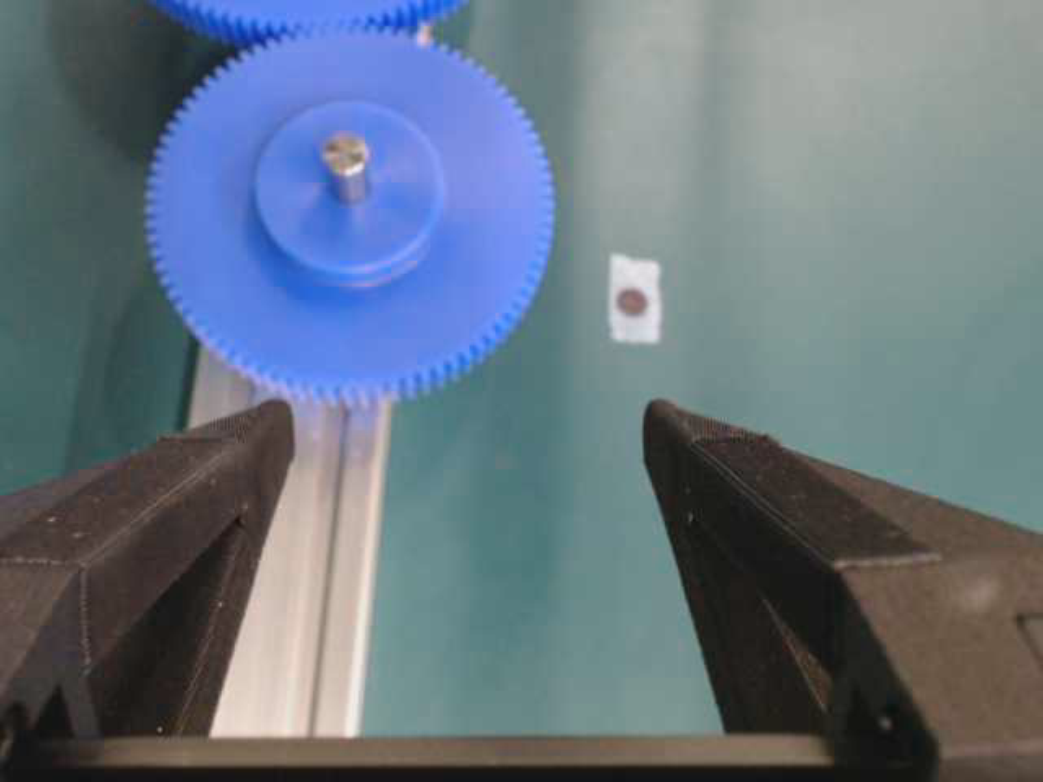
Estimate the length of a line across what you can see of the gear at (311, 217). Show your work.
Real size ≈ 12.1 cm
Edges: (147, 217), (553, 217)
Size in pixels = 553 − 147 = 406 px
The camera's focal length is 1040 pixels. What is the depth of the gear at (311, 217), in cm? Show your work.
Depth = focal length × real size / size in pixels = 1040 × 12.1 / 406 = 31.0 cm
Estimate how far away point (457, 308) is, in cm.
30.3
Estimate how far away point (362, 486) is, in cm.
33.5
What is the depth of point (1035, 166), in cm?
39.5
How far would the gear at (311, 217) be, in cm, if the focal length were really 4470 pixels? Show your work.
Depth = focal length × real size / size in pixels = 4470 × 12.1 / 406 = 133.2 cm
